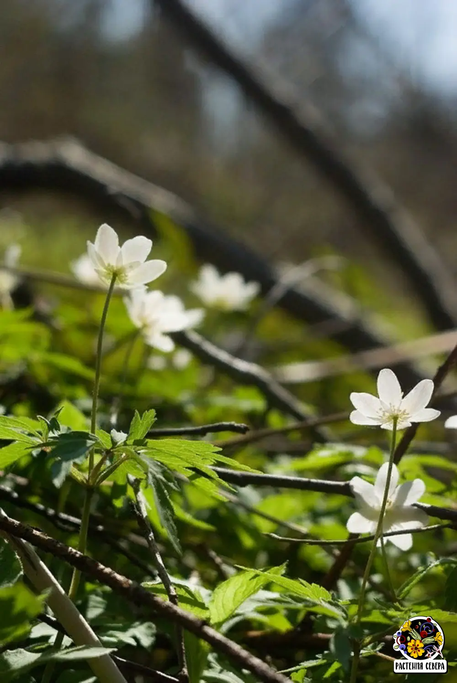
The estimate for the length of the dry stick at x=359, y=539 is 6.8 centimetres.
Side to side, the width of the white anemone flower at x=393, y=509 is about 3.1 centimetres.
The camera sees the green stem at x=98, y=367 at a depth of 38.0 centimetres.
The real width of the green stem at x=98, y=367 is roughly 0.2 centimetres.
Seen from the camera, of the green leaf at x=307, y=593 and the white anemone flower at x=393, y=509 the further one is the white anemone flower.
